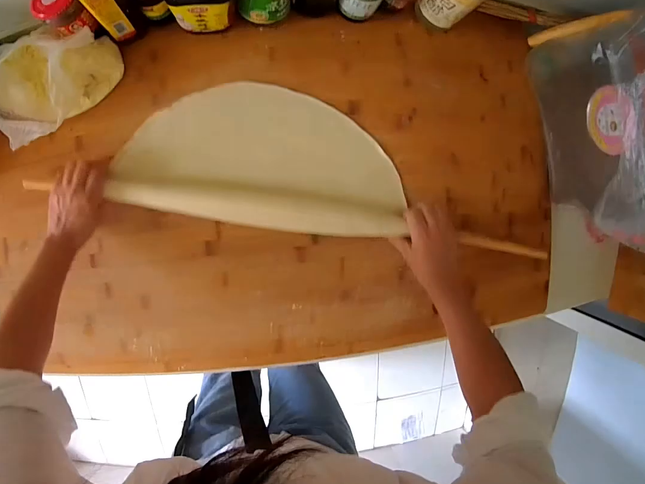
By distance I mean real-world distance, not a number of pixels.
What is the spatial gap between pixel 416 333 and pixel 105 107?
23.07 inches

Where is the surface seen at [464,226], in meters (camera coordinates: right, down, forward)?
(0.226, -0.025, 0.554)

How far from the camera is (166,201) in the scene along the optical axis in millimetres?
433

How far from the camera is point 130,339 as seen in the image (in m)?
0.478

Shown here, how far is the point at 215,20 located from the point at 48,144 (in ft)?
1.001

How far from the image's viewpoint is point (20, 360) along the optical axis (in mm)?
265

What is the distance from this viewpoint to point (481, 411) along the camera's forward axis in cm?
39.4

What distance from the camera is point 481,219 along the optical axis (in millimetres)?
561

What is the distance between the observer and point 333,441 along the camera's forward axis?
0.508 meters

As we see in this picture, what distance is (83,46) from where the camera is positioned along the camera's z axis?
1.180 feet

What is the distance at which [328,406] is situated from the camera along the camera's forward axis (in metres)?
0.623

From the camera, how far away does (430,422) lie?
4.774ft

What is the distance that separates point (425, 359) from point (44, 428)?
138.5cm

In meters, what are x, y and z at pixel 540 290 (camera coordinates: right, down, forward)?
(0.417, 0.084, 0.605)

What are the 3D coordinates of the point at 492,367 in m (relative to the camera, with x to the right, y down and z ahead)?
(0.218, 0.149, 0.405)
